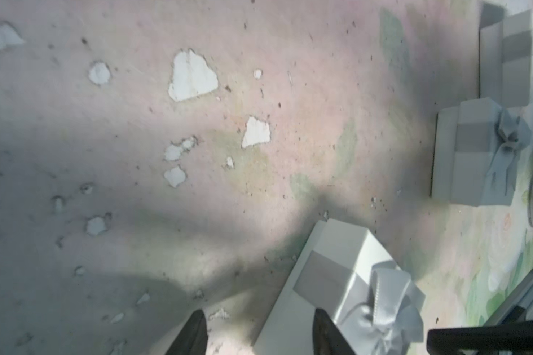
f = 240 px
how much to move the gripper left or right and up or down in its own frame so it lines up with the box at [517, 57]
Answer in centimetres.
The gripper should go 22.9 centimetres right and 7.9 centimetres up.
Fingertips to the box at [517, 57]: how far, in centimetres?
I'd put it at 29.8 centimetres.
